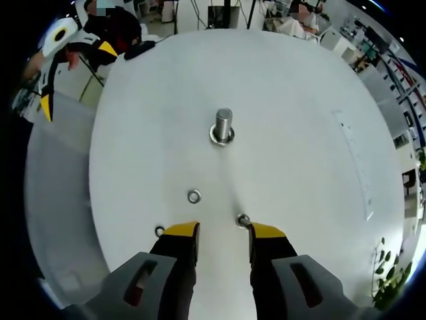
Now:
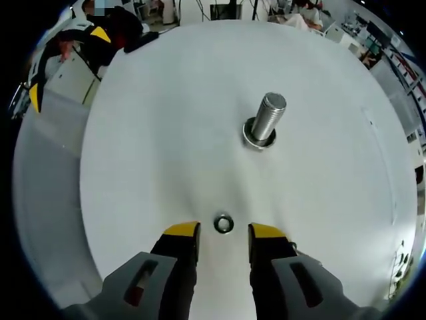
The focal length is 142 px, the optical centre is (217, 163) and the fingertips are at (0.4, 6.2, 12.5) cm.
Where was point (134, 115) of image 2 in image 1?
[134, 118]
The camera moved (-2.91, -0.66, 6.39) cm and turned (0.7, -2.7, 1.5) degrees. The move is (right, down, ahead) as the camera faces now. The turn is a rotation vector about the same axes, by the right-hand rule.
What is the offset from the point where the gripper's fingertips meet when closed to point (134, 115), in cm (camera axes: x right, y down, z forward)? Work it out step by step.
Match in image 1: (134, 118)
Lens distortion: too large to triangulate
Estimated depth ≈ 16.8 cm
Right of the camera ≈ -11.8 cm
Down from the camera ≈ -6.8 cm
From the fingertips = (right, down, depth) - fingertips = (-11.8, -6.8, 16.8) - (0.4, 6.2, 12.5) = (-12.2, -13.0, 4.3) cm
Is that point where the fingertips would close? no
